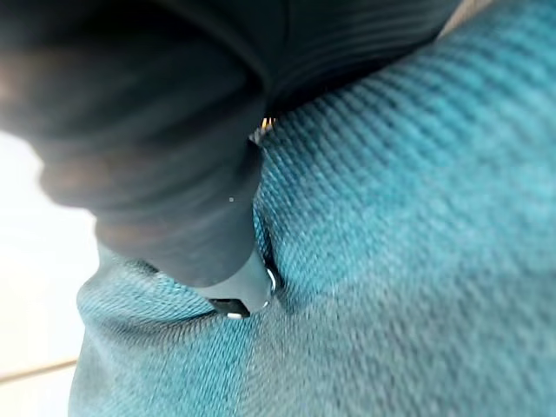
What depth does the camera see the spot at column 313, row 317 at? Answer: 9.3 cm
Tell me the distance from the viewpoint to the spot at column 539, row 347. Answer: 4.4 cm
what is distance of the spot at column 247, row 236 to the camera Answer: 8.3 cm
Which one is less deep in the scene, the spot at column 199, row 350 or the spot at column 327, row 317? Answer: the spot at column 327, row 317
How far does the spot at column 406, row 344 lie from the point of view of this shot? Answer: 6.4 cm
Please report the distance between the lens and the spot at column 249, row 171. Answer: 7.0 cm
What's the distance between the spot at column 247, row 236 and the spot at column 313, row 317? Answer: 3.8 cm
